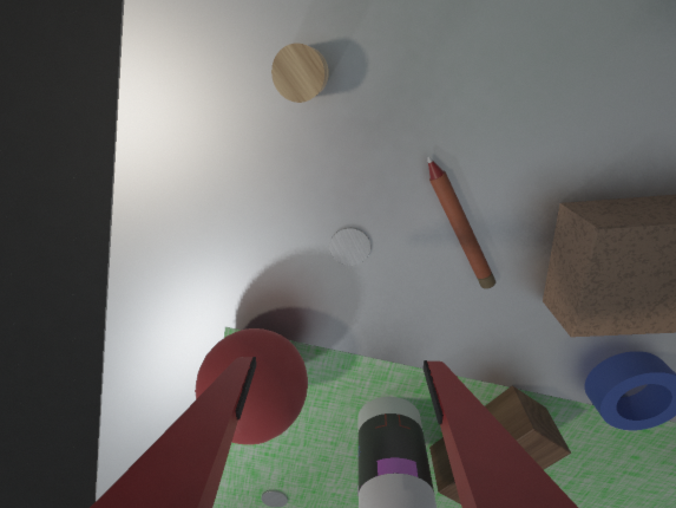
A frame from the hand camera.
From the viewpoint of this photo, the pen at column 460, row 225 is twenty centimetres away.
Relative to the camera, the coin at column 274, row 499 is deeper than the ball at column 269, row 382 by thirteen centimetres.
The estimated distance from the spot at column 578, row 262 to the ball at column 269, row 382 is seventeen centimetres.
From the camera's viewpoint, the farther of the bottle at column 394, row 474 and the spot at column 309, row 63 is the bottle at column 394, row 474.
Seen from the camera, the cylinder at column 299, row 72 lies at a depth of sixteen centimetres.
